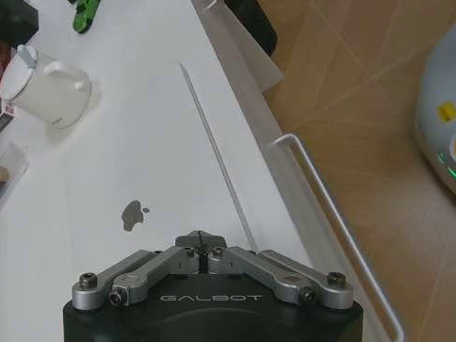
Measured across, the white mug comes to 12.0 centimetres.
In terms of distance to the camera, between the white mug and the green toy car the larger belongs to the green toy car.
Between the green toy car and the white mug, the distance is 19.3 centimetres.
